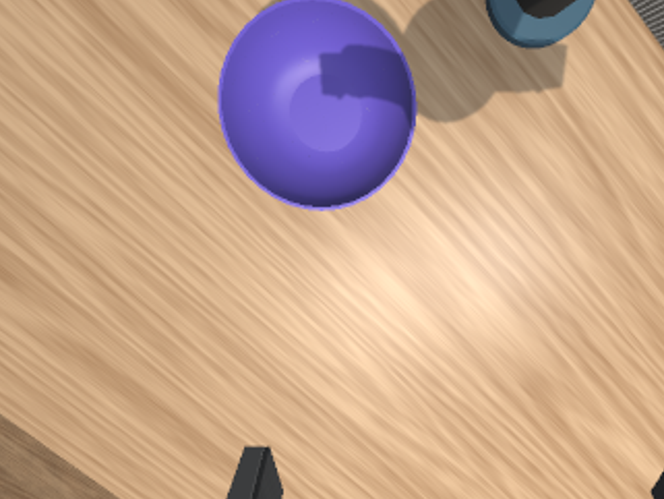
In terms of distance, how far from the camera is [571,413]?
470 millimetres

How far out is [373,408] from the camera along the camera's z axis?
502 mm

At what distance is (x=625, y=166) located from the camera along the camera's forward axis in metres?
0.412

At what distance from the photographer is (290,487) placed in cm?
53.9

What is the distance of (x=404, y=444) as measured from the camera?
0.506 m

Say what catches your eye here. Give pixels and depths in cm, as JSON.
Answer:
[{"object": "bowl", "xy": [317, 102], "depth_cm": 43.8}]

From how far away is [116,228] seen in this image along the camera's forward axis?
1.627ft

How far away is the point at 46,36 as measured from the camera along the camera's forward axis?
465 millimetres

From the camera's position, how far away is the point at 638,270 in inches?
16.89
